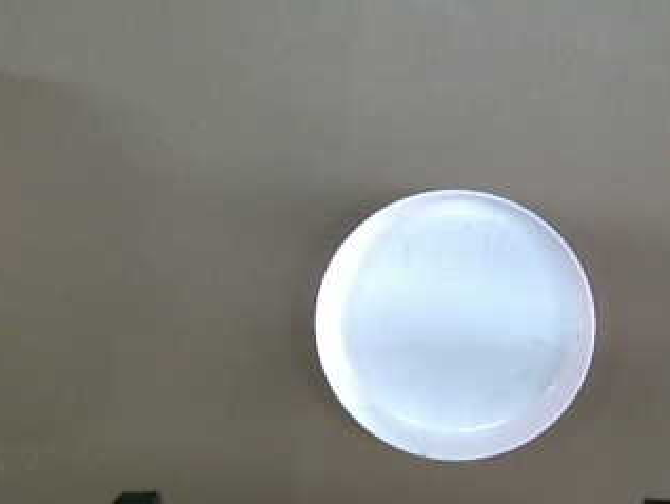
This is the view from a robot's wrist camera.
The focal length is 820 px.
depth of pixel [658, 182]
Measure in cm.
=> 51.2 cm.
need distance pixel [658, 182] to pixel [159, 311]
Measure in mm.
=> 351 mm.
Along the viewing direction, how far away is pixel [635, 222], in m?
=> 0.520 m.
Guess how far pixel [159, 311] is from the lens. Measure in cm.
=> 58.9 cm.
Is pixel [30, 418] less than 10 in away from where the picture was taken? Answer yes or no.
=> No.
